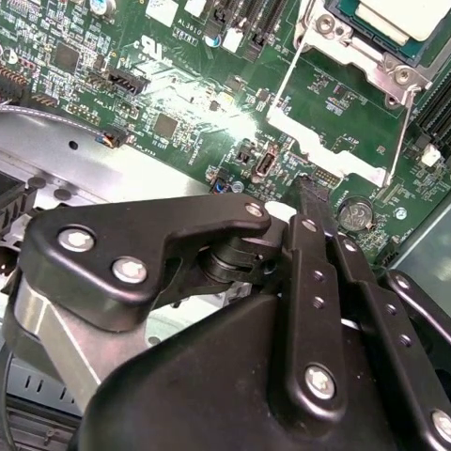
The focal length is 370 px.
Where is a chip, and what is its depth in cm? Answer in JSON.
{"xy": [67, 56], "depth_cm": 19.0}
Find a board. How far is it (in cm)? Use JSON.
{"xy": [207, 98], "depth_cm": 19.8}
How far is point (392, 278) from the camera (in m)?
0.125
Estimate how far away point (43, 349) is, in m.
0.077
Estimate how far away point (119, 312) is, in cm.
6.8
